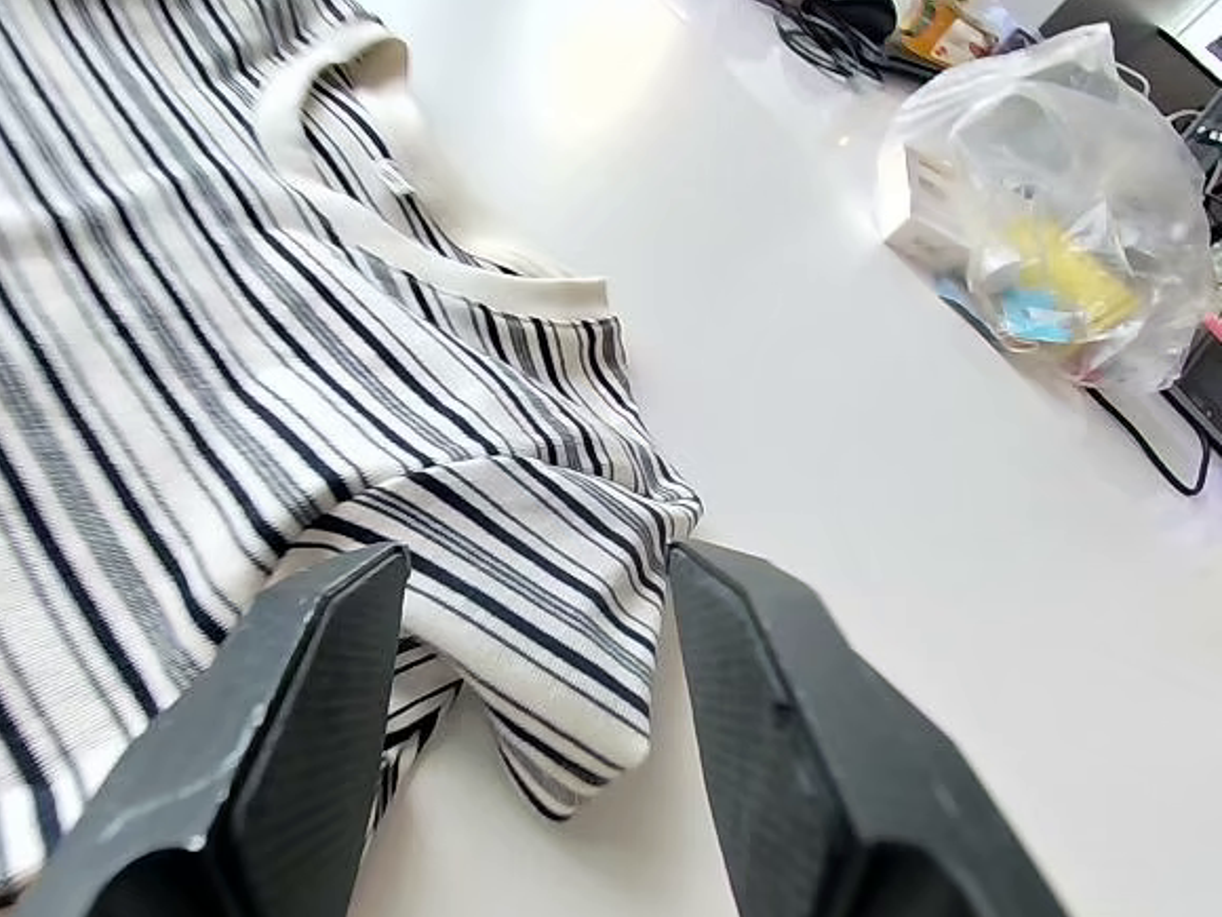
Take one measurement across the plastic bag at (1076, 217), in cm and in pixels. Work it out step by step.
Real size ≈ 16.9 cm
Edges: (968, 277), (1191, 155)
Size in the image = √((1191 - 968)² + (277 - 155)²) = 254 px
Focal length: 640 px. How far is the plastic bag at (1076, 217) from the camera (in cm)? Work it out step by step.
Distance from the camera = focal length · real size / size in the image = 640 · 16.9 / 254 = 42.6 cm
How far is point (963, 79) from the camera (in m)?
0.399
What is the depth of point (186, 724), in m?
0.062
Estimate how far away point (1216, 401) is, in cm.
57.9
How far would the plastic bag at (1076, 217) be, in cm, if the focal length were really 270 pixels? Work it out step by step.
Distance from the camera = focal length · real size / size in the image = 270 · 16.9 / 254 = 18.0 cm
